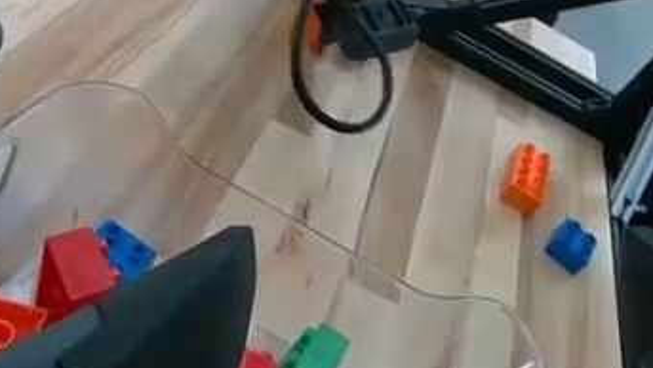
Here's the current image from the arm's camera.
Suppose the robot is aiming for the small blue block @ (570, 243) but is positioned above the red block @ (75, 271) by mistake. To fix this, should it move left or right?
Right.

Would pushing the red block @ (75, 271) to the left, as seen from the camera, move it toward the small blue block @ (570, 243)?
No.

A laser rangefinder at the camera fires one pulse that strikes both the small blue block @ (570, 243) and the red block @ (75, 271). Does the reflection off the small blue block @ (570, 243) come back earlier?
No.

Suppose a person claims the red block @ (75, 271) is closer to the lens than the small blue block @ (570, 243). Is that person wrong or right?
Right.

